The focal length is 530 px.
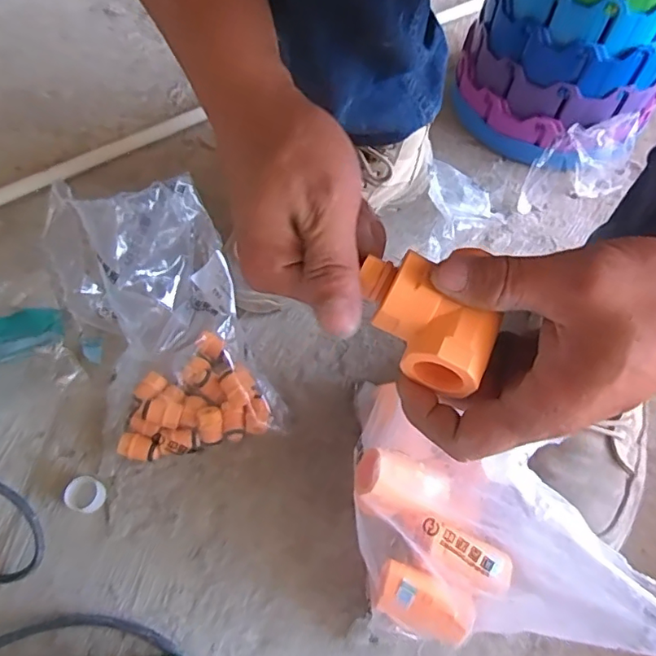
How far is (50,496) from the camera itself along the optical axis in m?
0.454

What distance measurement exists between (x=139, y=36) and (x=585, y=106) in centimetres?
57.9

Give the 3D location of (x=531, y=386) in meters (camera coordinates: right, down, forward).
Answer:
(0.086, 0.025, 0.225)

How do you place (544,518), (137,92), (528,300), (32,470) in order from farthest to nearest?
(137,92) → (32,470) → (544,518) → (528,300)

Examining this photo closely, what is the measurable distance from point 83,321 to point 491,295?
1.355 feet

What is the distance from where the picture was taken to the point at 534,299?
219 millimetres

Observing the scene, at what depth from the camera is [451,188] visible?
554 millimetres

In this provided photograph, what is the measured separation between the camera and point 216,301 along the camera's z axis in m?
0.486

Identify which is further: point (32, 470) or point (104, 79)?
point (104, 79)

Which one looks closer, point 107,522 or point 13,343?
point 107,522

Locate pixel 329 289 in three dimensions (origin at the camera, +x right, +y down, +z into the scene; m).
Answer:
(0.001, -0.017, 0.236)

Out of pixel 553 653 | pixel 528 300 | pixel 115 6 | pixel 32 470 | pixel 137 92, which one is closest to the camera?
pixel 528 300

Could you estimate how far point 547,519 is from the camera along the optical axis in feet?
0.920

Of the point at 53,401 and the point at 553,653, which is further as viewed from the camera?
the point at 53,401

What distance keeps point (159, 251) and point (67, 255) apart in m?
0.079

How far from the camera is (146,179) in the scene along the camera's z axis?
0.625 meters

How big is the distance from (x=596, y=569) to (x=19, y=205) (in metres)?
0.632

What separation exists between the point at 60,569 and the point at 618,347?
1.418 feet

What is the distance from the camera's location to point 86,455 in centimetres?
47.1

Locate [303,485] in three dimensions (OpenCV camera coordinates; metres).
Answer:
(-0.021, 0.137, 0.461)

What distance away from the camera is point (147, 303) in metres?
0.517

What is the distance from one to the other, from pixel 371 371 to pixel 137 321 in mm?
229

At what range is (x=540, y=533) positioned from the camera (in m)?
0.286
